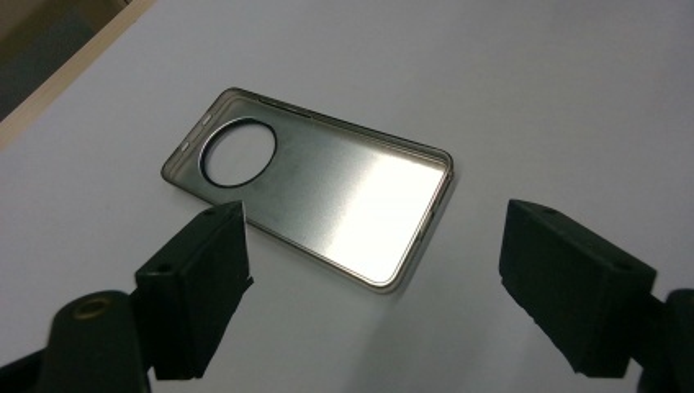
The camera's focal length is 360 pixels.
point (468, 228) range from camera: 17.0 cm
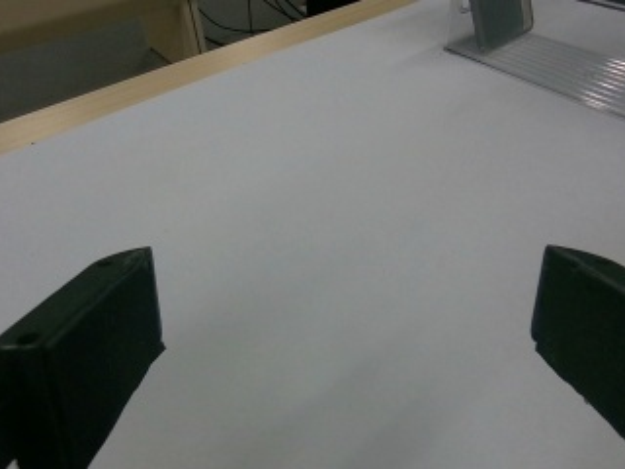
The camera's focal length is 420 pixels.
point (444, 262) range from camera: 23.7 cm
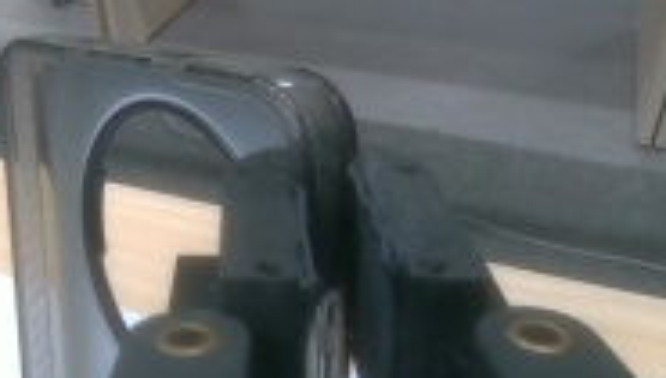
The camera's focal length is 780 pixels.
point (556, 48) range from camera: 196.1 cm
